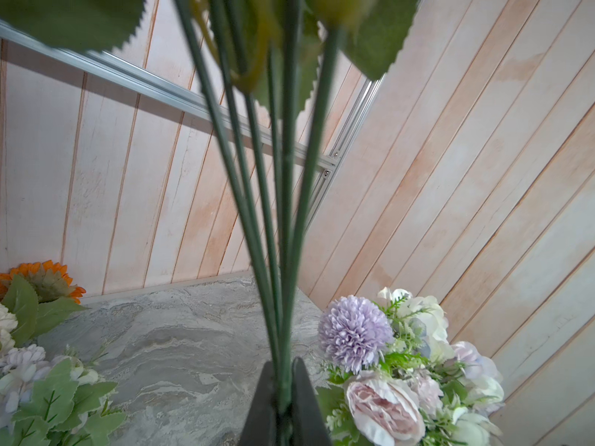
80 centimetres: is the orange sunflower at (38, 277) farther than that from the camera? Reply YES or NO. NO
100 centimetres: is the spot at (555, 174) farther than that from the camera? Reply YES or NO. NO
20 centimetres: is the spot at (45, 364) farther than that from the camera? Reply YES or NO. YES
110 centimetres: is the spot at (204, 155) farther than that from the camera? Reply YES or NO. NO
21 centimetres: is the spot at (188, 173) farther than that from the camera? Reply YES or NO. YES
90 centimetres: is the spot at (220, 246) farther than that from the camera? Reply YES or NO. NO
